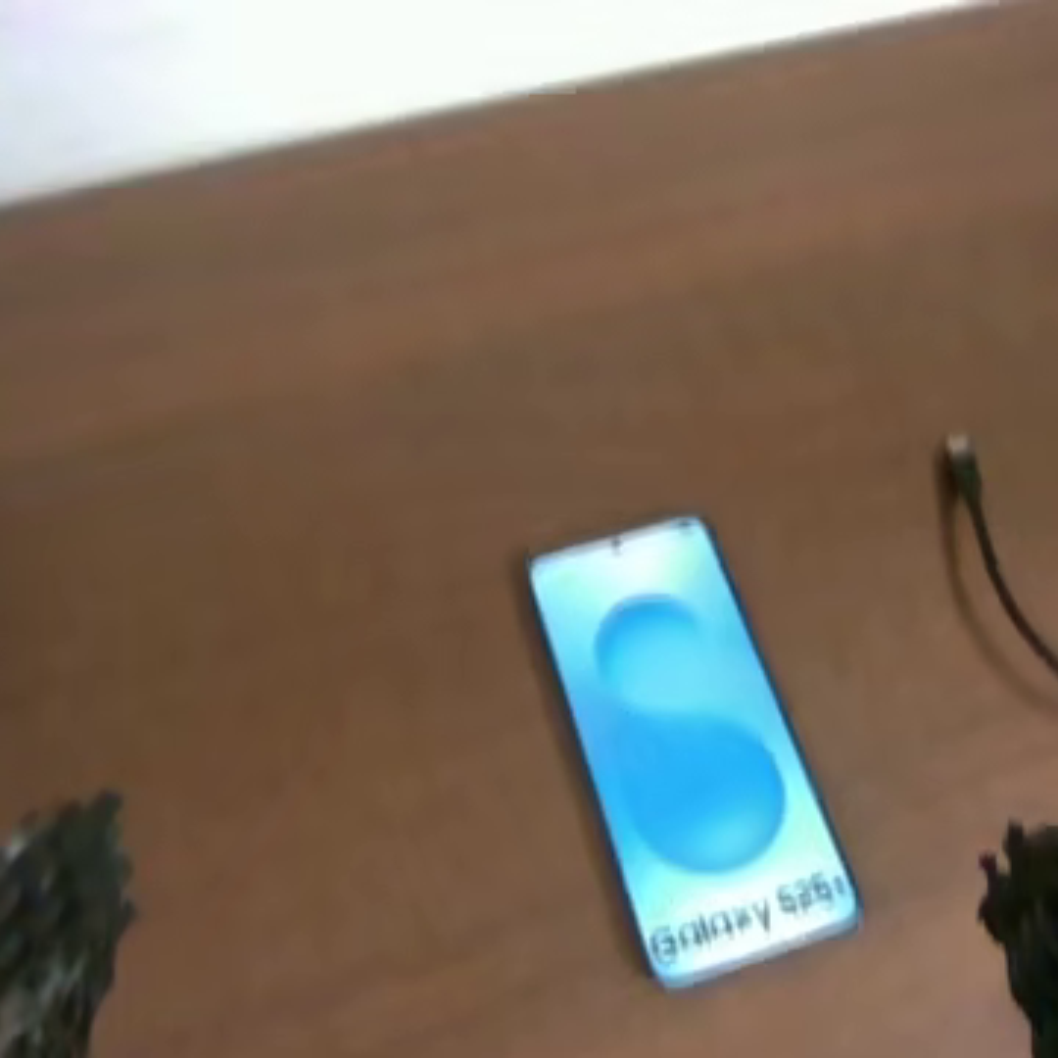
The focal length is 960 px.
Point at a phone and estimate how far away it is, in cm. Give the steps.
Position in the image: (730, 856)
Endpoints: (620, 532), (762, 956)
Apparent size = √((762 − 620)² + (956 − 532)²) = 447 px
Physical size ≈ 15.8 cm
Depth = focal length × physical size ÷ apparent size = 960 × 15.8 ÷ 447 = 33.9 cm
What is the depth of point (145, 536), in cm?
38.0
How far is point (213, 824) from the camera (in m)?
0.330
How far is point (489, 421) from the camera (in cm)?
40.9
